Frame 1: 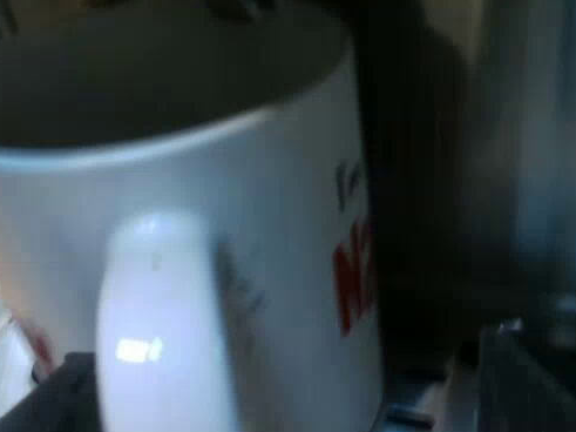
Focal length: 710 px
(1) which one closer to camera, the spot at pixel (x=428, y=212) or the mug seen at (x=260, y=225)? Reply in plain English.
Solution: For the spot at pixel (x=428, y=212) versus the mug seen at (x=260, y=225), closer to the camera is the mug seen at (x=260, y=225).
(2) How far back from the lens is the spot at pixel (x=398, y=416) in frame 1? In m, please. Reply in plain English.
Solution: The distance between the lens and the spot at pixel (x=398, y=416) in frame 1 is 0.175 m.
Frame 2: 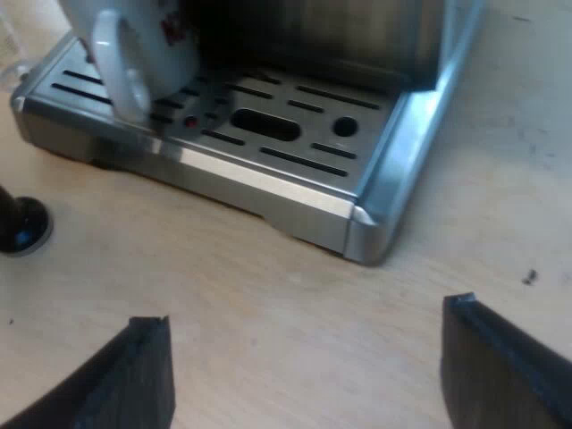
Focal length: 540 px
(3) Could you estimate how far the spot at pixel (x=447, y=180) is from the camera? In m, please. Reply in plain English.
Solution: Along the camera's viewing axis, the spot at pixel (x=447, y=180) is 0.423 m out.
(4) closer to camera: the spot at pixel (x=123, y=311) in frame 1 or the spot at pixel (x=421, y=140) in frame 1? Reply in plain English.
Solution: Between the spot at pixel (x=421, y=140) in frame 1 and the spot at pixel (x=123, y=311) in frame 1, the nearer to the camera turns out to be the spot at pixel (x=123, y=311) in frame 1.
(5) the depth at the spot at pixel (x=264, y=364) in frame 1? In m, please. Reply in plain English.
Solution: The camera is separated from the spot at pixel (x=264, y=364) in frame 1 by 0.132 m.
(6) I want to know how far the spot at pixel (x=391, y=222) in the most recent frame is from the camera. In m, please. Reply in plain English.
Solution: The spot at pixel (x=391, y=222) in the most recent frame sits 0.366 m from the camera.
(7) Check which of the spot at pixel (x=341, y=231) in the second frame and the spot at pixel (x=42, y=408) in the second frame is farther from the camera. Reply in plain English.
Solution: As for the spot at pixel (x=341, y=231) in the second frame and the spot at pixel (x=42, y=408) in the second frame, the farther away is the spot at pixel (x=341, y=231) in the second frame.
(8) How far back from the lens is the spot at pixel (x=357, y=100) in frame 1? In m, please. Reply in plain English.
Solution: The distance from the camera to the spot at pixel (x=357, y=100) in frame 1 is 0.138 m.
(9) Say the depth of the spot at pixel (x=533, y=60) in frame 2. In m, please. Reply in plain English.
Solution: Relative to the camera, the spot at pixel (x=533, y=60) in frame 2 sits at a depth of 0.478 m.
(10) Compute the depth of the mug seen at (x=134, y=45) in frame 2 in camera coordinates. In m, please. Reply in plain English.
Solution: The camera sees the mug seen at (x=134, y=45) in frame 2 at a depth of 0.371 m.
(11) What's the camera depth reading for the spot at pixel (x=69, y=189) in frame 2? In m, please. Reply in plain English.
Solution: The camera depth at the spot at pixel (x=69, y=189) in frame 2 is 0.452 m.
